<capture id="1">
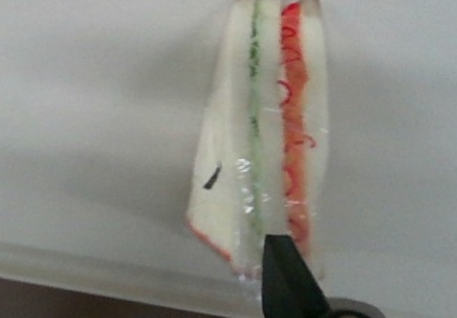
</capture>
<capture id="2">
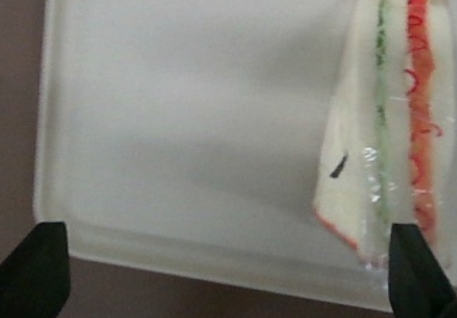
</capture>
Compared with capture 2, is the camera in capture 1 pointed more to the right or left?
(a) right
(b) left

a

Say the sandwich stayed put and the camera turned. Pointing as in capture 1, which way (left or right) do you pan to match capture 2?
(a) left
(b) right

a

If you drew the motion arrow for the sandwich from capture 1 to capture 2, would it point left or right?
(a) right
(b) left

a

